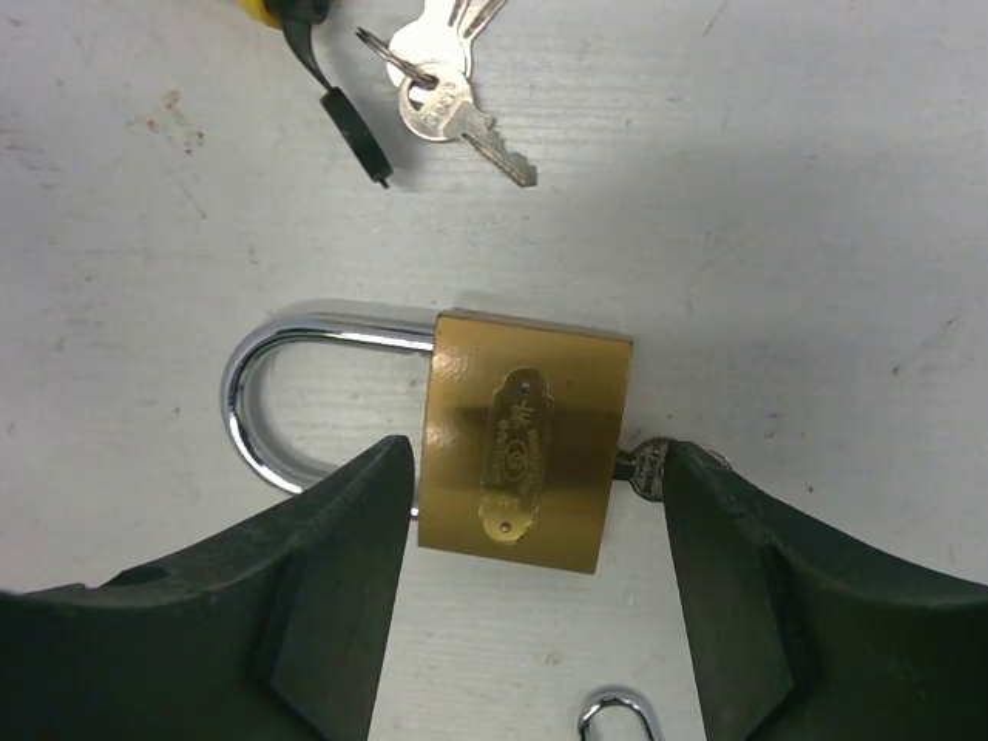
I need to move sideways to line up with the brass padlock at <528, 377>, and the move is 0.2 cm left.
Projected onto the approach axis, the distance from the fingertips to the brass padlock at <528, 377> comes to 2.4 cm.
